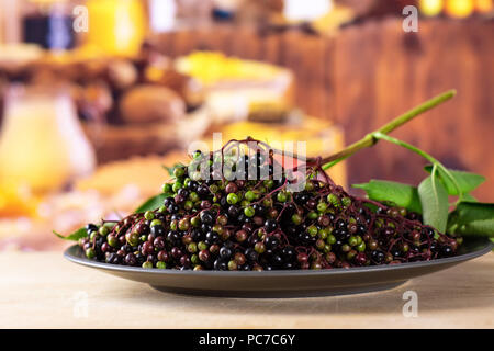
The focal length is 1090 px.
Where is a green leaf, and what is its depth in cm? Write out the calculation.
Pixel: (392, 193)
Edge pixels: (351, 185), (419, 201)
Span in the image = sqrt((419 - 351)^2 + (201 - 185)^2) = 70 px
Actual span ≈ 4.0 cm
Distance from the camera = focal length * actual span / span in the image = 1090 * 4.0 / 70 = 62.3 cm
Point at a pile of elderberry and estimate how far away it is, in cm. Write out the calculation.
Pixel: (264, 226)
Edge pixels: (89, 226), (458, 239)
Span in the image = sqrt((458 - 89)^2 + (239 - 226)^2) = 369 px
Actual span ≈ 17.9 cm
Distance from the camera = focal length * actual span / span in the image = 1090 * 17.9 / 369 = 52.9 cm
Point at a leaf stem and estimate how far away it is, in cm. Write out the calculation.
Pixel: (386, 128)
Edge pixels: (323, 166), (455, 90)
Span in the image = sqrt((455 - 323)^2 + (166 - 90)^2) = 152 px
Actual span ≈ 8.5 cm
Distance from the camera = focal length * actual span / span in the image = 1090 * 8.5 / 152 = 61.0 cm
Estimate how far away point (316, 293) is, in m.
0.537
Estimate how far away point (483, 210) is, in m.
0.617
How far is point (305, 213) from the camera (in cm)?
53.0
